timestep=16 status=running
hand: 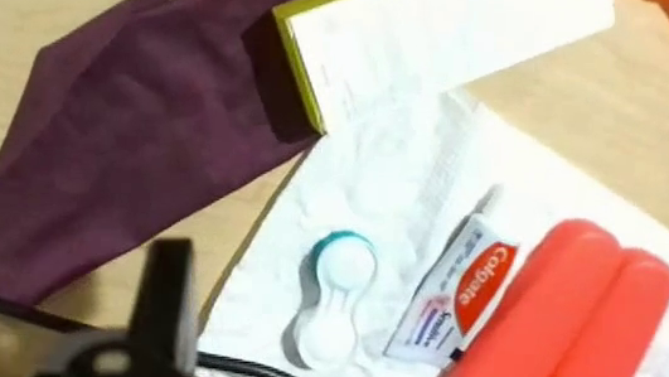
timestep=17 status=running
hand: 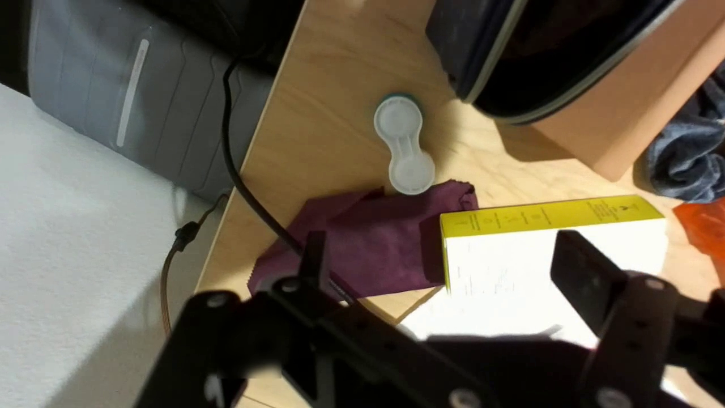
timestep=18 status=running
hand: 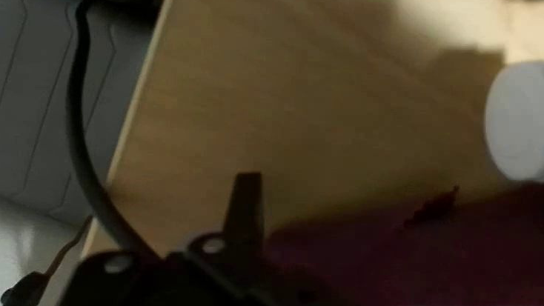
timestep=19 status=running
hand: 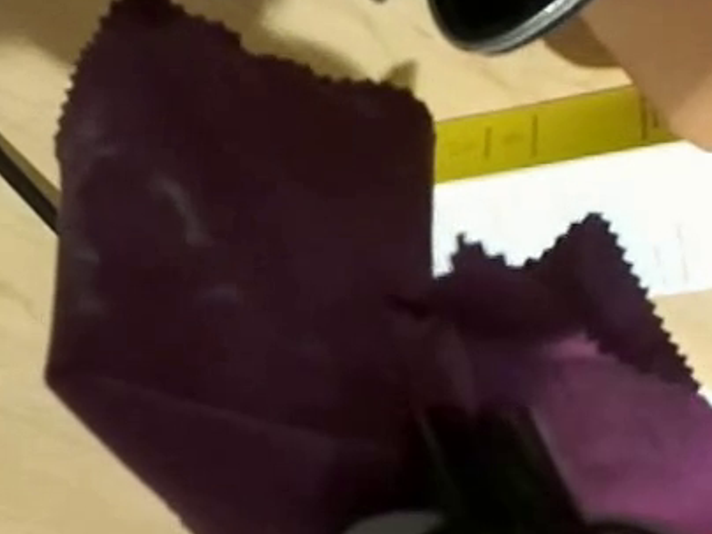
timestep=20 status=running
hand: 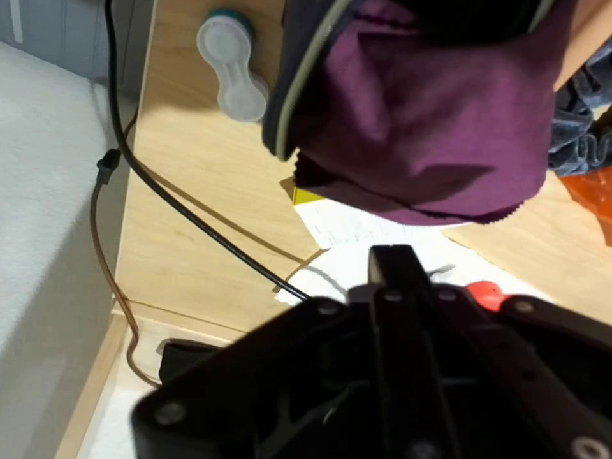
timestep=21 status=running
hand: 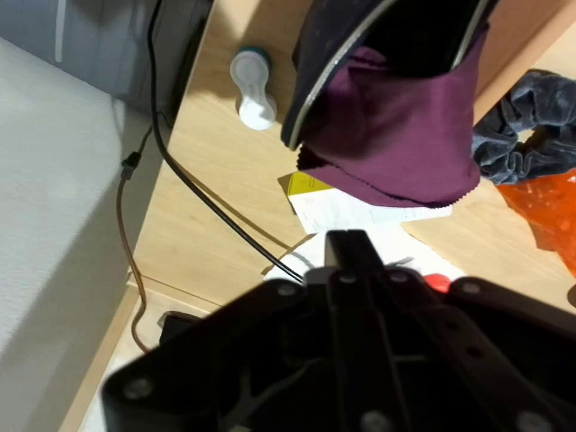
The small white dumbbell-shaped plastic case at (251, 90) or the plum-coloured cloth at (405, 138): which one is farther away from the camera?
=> The small white dumbbell-shaped plastic case
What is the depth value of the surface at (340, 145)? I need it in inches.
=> 9.4 inches
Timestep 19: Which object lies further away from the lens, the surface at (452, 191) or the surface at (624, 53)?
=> The surface at (452, 191)
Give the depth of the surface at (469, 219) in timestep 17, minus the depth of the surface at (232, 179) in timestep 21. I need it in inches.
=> -6.0 inches
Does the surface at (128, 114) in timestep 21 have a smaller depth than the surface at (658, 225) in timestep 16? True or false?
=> False
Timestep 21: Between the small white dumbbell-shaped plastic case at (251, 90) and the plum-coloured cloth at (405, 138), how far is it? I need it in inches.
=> 6.2 inches
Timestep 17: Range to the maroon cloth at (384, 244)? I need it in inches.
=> 12.2 inches
